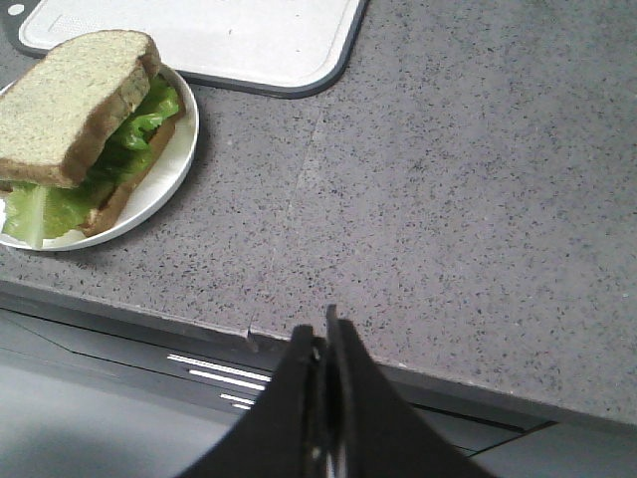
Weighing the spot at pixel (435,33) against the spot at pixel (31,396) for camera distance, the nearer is the spot at pixel (435,33).
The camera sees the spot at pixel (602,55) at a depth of 16 inches.
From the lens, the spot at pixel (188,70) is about 16 inches away.
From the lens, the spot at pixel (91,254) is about 13 inches away.
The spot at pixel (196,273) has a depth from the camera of 13 inches.
